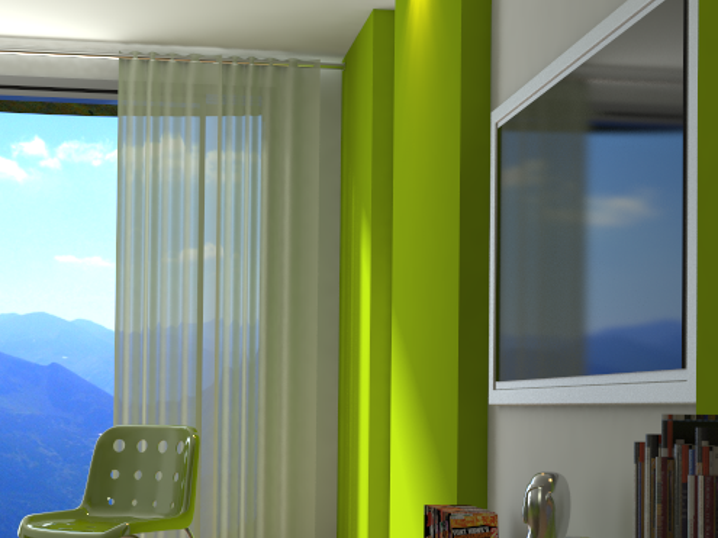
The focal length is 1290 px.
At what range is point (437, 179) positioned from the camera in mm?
4590

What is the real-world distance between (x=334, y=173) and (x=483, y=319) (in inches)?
105

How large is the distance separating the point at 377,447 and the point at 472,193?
1.83 metres

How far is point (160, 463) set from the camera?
4.51 m

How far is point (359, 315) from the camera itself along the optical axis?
6.09m

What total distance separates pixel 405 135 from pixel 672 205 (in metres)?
2.48

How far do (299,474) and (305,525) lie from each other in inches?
10.2

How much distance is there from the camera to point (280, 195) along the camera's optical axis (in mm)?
6594

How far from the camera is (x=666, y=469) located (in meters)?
1.88

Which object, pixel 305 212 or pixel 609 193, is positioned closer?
pixel 609 193

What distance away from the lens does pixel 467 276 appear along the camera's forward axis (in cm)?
424

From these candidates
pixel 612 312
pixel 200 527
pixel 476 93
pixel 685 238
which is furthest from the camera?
pixel 200 527

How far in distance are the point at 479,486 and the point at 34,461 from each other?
352 inches

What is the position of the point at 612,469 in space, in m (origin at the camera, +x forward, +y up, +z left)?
(3.10, -0.48, -0.61)

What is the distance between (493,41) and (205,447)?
289 cm

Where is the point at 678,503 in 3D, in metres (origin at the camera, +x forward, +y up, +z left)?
(1.85, -0.34, -0.46)

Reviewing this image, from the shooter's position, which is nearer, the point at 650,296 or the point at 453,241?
the point at 650,296

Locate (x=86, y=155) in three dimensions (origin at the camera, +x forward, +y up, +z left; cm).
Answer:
(1270, 111, 268)

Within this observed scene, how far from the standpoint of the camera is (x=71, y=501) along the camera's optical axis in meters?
12.3

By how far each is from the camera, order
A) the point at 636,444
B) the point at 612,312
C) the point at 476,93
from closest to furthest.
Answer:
the point at 636,444
the point at 612,312
the point at 476,93

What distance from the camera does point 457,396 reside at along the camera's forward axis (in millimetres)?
4197

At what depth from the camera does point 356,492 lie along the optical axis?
603 cm
